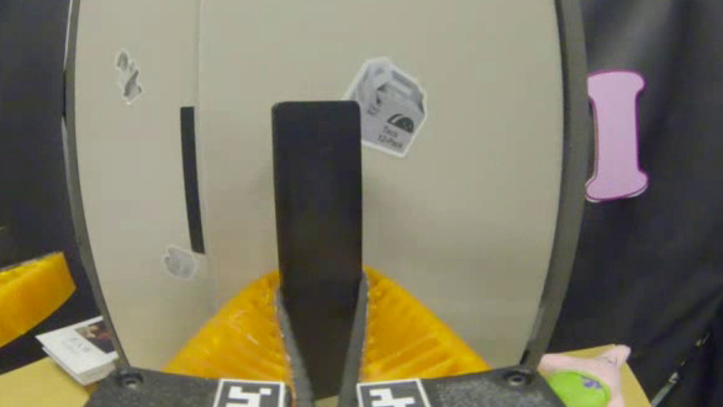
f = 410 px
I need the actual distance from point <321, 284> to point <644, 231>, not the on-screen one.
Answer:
Somewhere around 92.5cm.
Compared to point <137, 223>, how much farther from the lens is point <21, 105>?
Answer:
Point <21, 105> is 31.7cm farther back.
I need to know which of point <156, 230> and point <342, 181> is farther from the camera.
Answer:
That's point <156, 230>.
